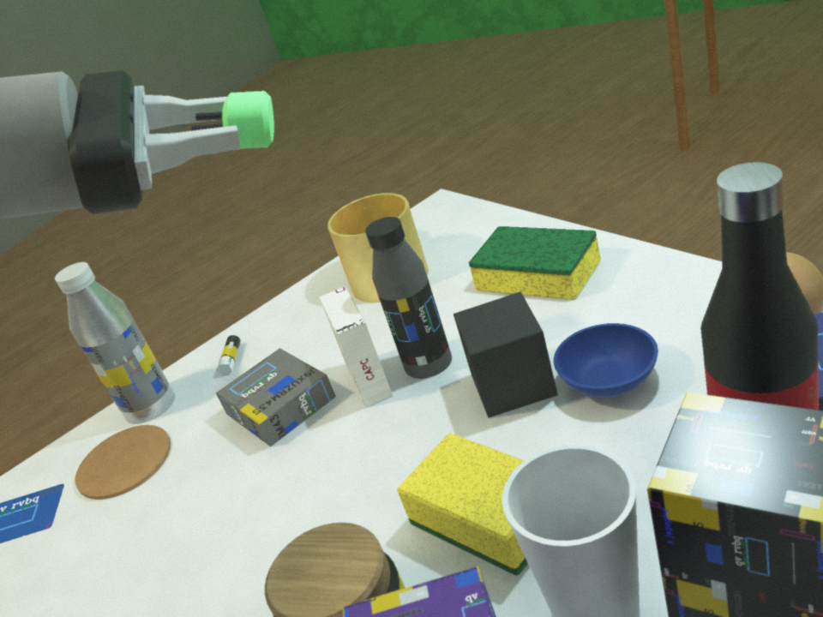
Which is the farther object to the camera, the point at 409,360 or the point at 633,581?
the point at 409,360

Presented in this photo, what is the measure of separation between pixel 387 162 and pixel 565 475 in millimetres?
2434

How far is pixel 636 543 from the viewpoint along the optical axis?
1.461 feet

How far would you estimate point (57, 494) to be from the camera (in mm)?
737

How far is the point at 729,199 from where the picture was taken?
1.342 ft

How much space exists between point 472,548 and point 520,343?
0.528ft

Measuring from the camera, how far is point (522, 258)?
786mm

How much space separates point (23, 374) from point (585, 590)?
86.63 inches

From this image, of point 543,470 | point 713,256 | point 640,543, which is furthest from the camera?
point 713,256

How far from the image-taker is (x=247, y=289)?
92.73 inches

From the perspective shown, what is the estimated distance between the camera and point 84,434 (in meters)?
0.804

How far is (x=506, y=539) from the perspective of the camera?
518 mm

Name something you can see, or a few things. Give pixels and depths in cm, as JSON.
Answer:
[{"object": "box", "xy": [356, 346], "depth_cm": 68.8}, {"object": "bowl", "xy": [606, 359], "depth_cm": 68.0}]

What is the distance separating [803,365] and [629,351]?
23.2 centimetres

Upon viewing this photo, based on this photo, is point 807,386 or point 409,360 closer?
point 807,386

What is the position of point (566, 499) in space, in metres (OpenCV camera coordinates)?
(0.090, 0.111, 0.483)

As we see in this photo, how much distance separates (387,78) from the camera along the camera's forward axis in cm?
358.1

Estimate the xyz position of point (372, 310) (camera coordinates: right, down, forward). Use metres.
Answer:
(-0.040, 0.002, 0.846)
